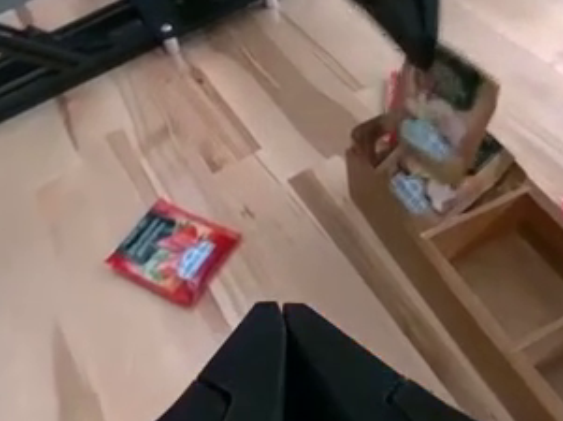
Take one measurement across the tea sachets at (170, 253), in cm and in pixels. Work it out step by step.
Real size ≈ 6.5 cm
Edge pixels: (152, 290), (192, 213)
Apparent size = √((192 − 152)² + (290 − 213)²) = 87 px
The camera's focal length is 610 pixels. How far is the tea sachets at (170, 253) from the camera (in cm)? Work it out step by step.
Distance from the camera = focal length × real size ÷ apparent size = 610 × 6.5 ÷ 87 = 45.6 cm
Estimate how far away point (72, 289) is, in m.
0.435
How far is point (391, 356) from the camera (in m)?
0.355
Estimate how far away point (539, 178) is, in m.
0.406
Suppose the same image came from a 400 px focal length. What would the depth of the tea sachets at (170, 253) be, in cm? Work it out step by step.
Distance from the camera = focal length × real size ÷ apparent size = 400 × 6.5 ÷ 87 = 29.9 cm
